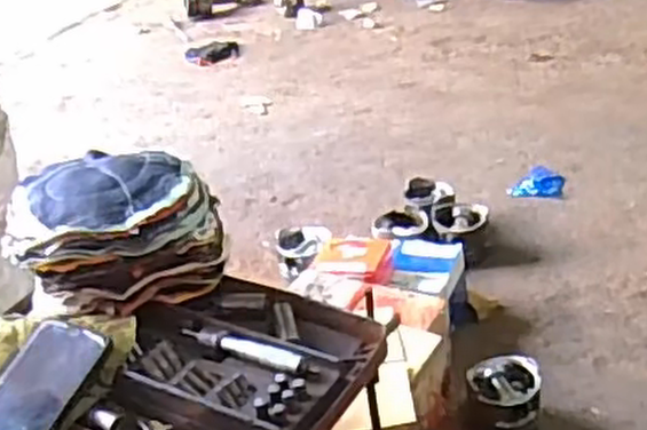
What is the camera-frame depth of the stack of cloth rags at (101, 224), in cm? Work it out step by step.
Edges: (2, 241), (227, 241)
Physical span parallel to the image plane ≈ 21.4 cm
Span in pixels = 227 − 2 = 225 px
Focal length ≈ 890 px
Depth = focal length × physical span ÷ span in pixels = 890 × 21.4 ÷ 225 = 84.6 cm
